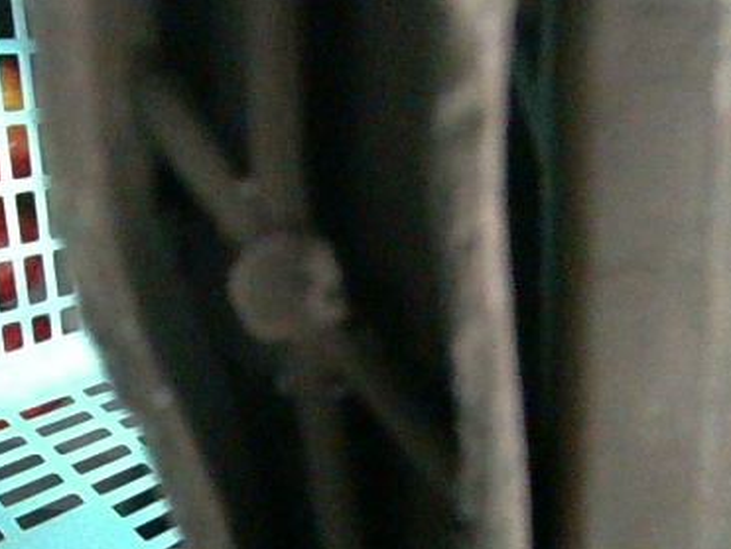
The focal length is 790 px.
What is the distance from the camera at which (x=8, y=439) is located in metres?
0.270

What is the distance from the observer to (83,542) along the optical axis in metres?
0.245

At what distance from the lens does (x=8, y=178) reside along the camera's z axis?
0.929ft

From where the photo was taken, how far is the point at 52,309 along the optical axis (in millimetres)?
301

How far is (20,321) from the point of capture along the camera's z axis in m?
0.292

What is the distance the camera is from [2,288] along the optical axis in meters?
0.286

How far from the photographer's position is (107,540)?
0.247m

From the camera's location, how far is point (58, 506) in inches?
10.35
